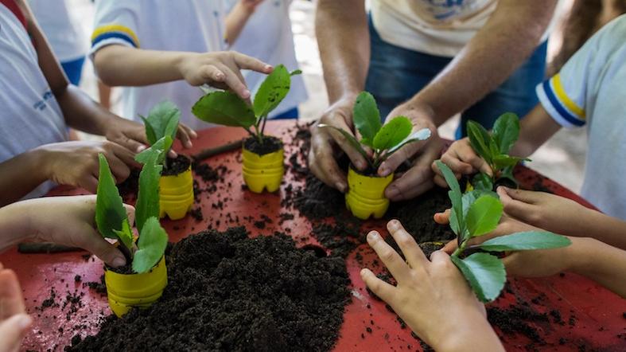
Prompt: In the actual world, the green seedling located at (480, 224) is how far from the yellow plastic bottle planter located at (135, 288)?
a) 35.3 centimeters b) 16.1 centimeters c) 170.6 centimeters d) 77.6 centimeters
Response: a)

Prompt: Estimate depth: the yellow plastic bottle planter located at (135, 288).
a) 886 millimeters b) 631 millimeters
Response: b)

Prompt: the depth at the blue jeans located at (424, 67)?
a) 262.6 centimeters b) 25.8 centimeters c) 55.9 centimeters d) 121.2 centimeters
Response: d)

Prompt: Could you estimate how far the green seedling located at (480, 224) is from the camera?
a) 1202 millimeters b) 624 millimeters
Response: b)

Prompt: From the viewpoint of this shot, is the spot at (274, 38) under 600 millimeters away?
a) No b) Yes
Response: a)

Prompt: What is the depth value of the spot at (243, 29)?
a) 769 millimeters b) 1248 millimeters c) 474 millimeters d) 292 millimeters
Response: b)

